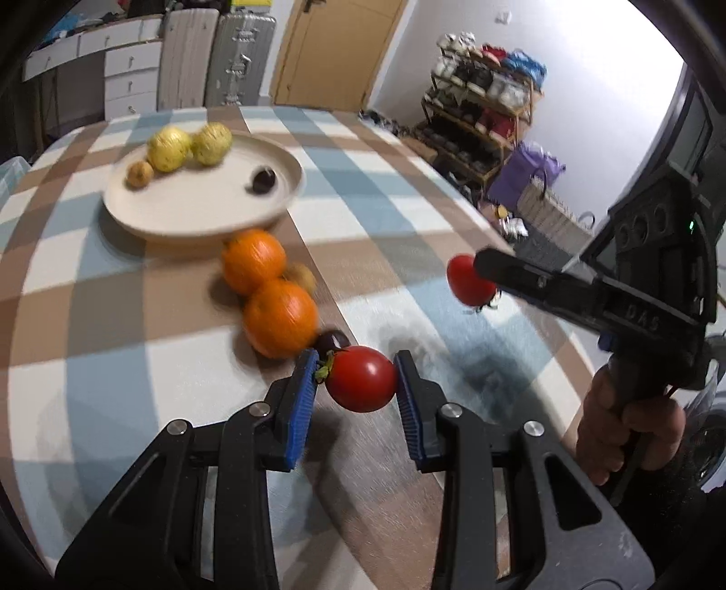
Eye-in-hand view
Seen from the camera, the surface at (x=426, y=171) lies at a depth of 0.444 metres.
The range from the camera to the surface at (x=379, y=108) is 2.296 metres.
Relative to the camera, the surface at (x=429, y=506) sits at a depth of 0.118 metres.
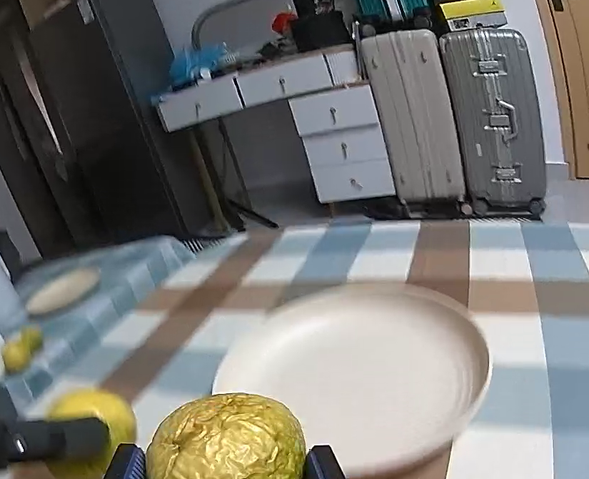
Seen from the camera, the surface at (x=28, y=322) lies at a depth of 0.851 metres.
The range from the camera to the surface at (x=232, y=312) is 0.455 metres.
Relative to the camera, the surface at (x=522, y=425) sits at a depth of 0.232 metres.
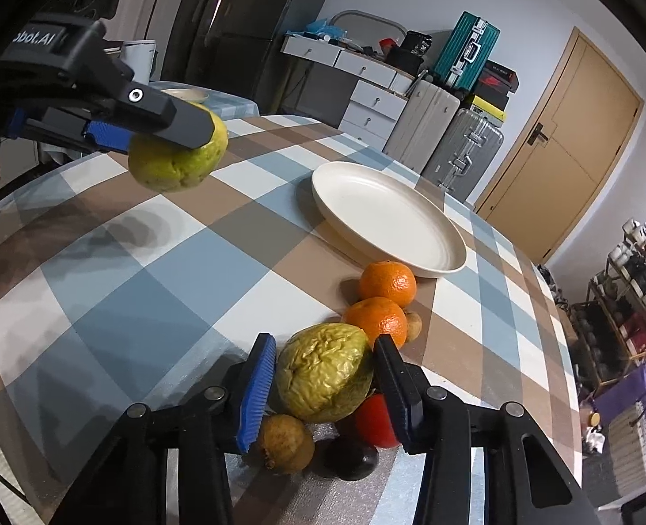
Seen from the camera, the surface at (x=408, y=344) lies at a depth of 0.190 metres.
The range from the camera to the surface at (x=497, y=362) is 0.211 metres.
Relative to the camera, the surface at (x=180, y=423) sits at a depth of 0.057 metres.
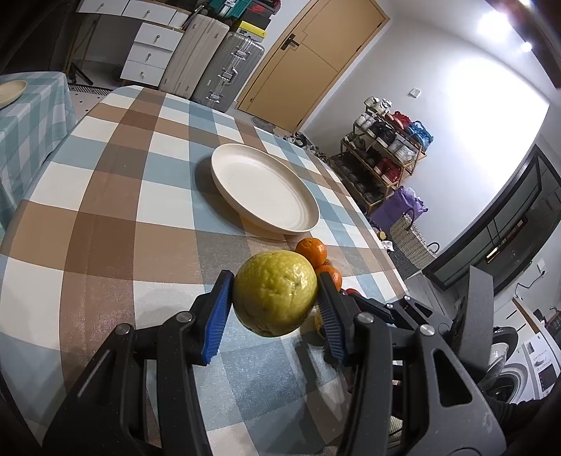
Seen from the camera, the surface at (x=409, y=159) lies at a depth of 1.424 metres.
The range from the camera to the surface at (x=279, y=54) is 1.817 metres.
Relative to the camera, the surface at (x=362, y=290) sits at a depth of 0.330 metres.
